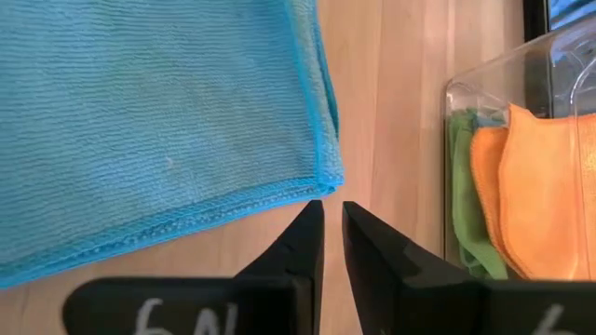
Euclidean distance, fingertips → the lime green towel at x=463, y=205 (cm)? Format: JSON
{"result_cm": 17.1}
